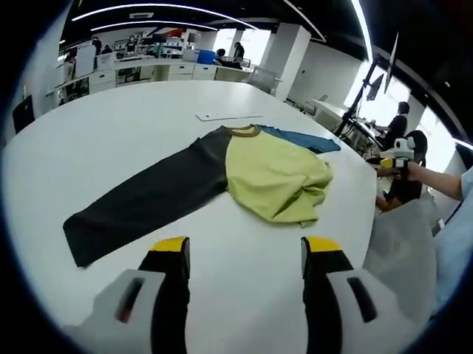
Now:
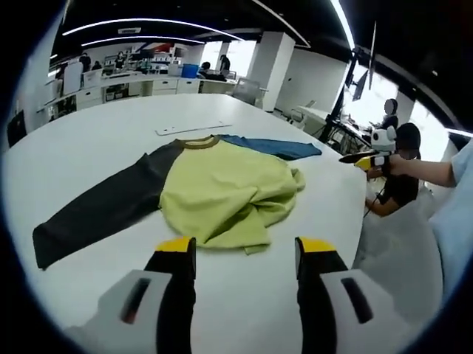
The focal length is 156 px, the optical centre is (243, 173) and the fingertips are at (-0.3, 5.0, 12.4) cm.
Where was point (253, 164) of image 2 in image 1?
[294, 154]
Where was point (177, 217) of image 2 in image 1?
[247, 197]
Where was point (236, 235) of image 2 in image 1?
[294, 212]
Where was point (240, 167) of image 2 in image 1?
[284, 156]
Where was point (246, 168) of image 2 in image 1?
[290, 158]
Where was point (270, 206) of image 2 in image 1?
[313, 191]
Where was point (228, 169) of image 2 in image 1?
[275, 157]
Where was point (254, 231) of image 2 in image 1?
[306, 209]
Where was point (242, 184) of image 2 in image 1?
[289, 172]
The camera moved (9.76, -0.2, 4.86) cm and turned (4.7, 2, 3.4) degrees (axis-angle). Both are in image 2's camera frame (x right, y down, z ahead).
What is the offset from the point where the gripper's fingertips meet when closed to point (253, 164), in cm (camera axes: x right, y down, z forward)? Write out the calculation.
In image 1: (294, 154)
Lens distortion: small
With the camera's turn undone = (294, 154) rotated by (-4.7, -2, -3.4) degrees = (287, 164)
Disparity in x = 287 - 253 = 34 px
Pixels from centre = 287 - 243 = 44 px
Depth = (focal length × move right - pixels from centre × move ahead) / disparity = (156 × 9.76 - 44 × 4.86) / 34 = (1522.56 - 213.84) / 34 = 1308.72 / 34 = 38.5 cm
Right of the camera ≈ 2.3 cm
Down from the camera ≈ -2.2 cm
From the fingertips = (right, down, depth) - fingertips = (2.3, -2.2, 38.5) - (-0.3, 5.0, 12.4) = (2.6, -7.2, 26.1) cm
Between the fingers? no
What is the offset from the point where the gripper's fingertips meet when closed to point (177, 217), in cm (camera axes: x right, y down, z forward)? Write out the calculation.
In image 1: (247, 197)
Lens distortion: too large to triangulate
Estimated depth ≈ 20.9 cm
Right of the camera ≈ -9.7 cm
Down from the camera ≈ 6.5 cm
From the fingertips = (right, down, depth) - fingertips = (-9.7, 6.5, 20.9) - (-0.3, 5.0, 12.4) = (-9.4, 1.5, 8.5) cm
Between the fingers? no
